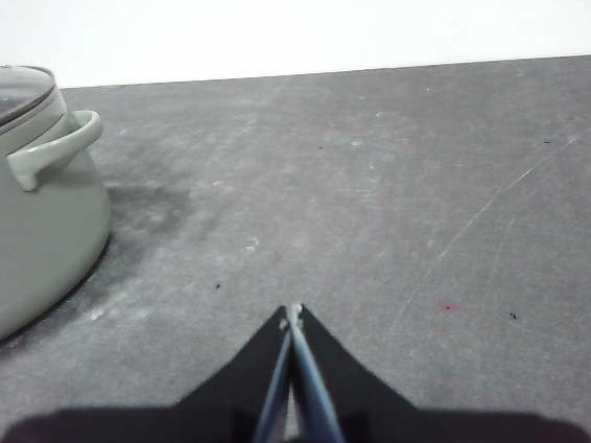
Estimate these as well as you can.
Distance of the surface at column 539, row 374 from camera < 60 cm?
Yes.
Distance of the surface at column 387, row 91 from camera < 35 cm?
No.
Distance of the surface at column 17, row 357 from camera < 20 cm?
No.
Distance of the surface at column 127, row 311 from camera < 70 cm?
Yes.
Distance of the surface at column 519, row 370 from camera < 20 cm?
No.
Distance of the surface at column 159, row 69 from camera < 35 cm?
No.
